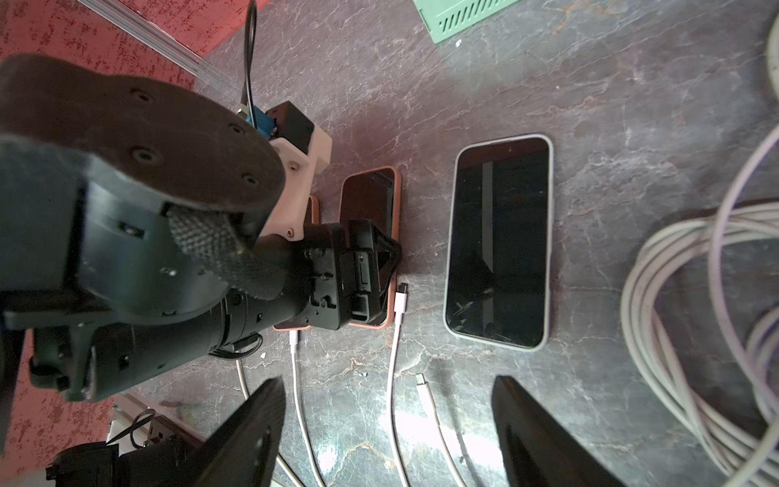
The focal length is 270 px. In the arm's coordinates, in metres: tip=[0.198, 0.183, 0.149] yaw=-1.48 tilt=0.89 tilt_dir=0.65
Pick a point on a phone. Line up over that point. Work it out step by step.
Phone: at (496, 301)
Going straight down, the gripper lands at: (487, 354)
Error right in the image ≈ 0.011 m
Error up in the image ≈ 0.035 m
Image right, in the arm's axes = (cos(yaw), sin(yaw)) = (cos(-1.48), sin(-1.48)) = (0.091, -0.996)
Image up, in the arm's axes = (-sin(yaw), cos(yaw)) = (0.996, 0.091)
Move = error right * image right + error up * image up = 0.011 * (0.091, -0.996) + 0.035 * (0.996, 0.091) = (0.036, -0.008) m
Goal = tip + move = (0.198, 0.183) + (0.036, -0.008) = (0.234, 0.175) m
Distance to move = sqrt(0.036^2 + (-0.008)^2) = 0.037 m
Lined up already (within 0.02 m)? 0.037 >= 0.02, so no
